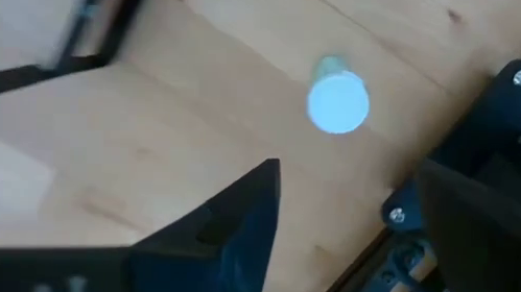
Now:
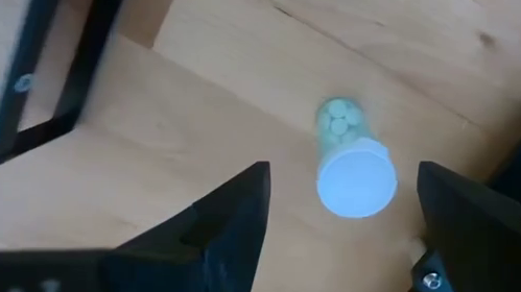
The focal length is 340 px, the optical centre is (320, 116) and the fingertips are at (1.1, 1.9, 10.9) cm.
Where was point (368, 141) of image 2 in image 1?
[350, 74]
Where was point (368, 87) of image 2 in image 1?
[356, 49]
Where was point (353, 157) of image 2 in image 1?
[338, 83]
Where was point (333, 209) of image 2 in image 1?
[320, 123]
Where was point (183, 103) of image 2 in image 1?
[204, 51]
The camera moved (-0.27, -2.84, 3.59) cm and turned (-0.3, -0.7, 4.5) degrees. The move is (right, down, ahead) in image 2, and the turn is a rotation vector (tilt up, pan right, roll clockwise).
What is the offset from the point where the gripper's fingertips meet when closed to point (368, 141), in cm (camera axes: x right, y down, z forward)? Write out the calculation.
Match in image 1: (350, 74)
Lens distortion: small
Without the rotation = (350, 74) rotated by (0.3, 0.7, -4.5) degrees = (351, 70)
Parallax in y = 70 - 141 = -71 px
Pixels from centre = 70 - 116 = -46 px
Depth = (focal length × move down - pixels from centre × move ahead) / parallax = (340 × (-2.84) - (-46) × 3.59) / (-71) = (-965.6 - (-165.14)) / (-71) = -800.46 / (-71) = 11.3 cm
Right of the camera = (x - centre x) × depth / focal length = (368 - 320) × 11.3 / 340 = 1.6 cm
Down from the camera = (y - centre y) × depth / focal length = (141 - 116) × 11.3 / 340 = 0.8 cm
From the fingertips = (right, down, depth) - fingertips = (1.6, 0.8, 11.3) - (1.1, 1.9, 10.9) = (0.5, -1.1, 0.4) cm
Would the fingertips close on that exact spot? maybe
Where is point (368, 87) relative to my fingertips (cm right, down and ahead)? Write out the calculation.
Match in image 1: (356, 49)
Lens distortion: small
Without the rotation = (356, 49) rotated by (0.3, 0.7, -4.5) degrees = (355, 44)
Parallax in y = 44 - 87 = -43 px
Pixels from centre = 44 - 116 = -72 px
Depth = (focal length × move down - pixels from centre × move ahead) / parallax = (340 × (-2.84) - (-72) × 3.59) / (-43) = (-965.6 - (-258.48)) / (-43) = -707.12 / (-43) = 16.4 cm
Right of the camera = (x - centre x) × depth / focal length = (368 - 320) × 16.4 / 340 = 2.3 cm
Down from the camera = (y - centre y) × depth / focal length = (87 - 116) × 16.4 / 340 = -1.4 cm
From the fingertips = (right, down, depth) - fingertips = (2.3, -1.4, 16.4) - (1.1, 1.9, 10.9) = (1.2, -3.3, 5.5) cm
Would the fingertips close on that exact spot? no
